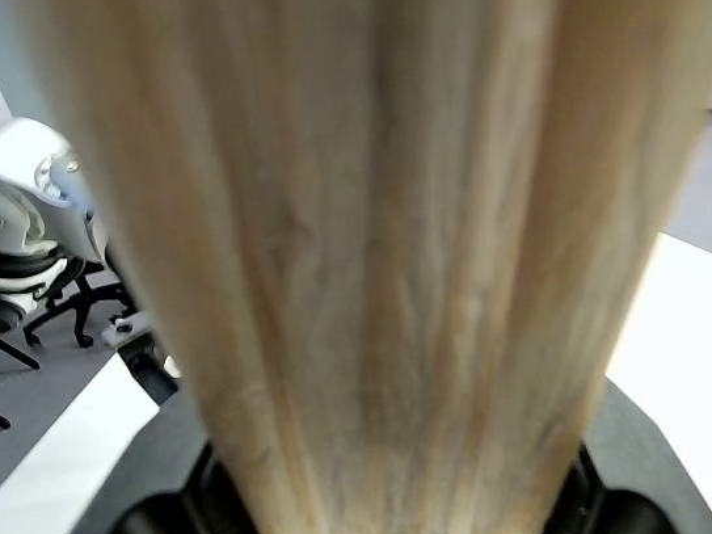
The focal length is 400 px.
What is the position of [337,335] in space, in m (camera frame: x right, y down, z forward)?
(-0.002, 0.009, 0.054)

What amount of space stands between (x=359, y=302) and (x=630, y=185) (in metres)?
0.035

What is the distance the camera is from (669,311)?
331 millimetres

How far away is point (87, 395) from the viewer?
15.92 inches

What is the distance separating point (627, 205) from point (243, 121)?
45mm

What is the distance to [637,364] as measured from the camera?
283 millimetres

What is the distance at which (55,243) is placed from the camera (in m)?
0.251

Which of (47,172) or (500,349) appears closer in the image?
(500,349)

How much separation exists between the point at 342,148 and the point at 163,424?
51mm

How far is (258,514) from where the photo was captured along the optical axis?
0.210 ft

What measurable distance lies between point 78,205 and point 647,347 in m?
0.393

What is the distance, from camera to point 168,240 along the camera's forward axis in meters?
0.052

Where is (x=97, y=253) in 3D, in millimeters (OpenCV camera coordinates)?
(-145, -7, 240)

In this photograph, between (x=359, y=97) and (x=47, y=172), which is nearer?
(x=359, y=97)

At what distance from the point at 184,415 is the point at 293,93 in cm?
5.2

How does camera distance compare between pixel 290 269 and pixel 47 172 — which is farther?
pixel 47 172

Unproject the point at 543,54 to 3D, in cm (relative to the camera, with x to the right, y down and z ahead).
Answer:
(2.0, -2.3, 4.2)

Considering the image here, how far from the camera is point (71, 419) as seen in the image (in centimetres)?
37.3

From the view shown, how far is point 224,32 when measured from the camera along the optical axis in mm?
45

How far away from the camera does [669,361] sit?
0.910 ft

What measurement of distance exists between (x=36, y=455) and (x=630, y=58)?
44.9 centimetres
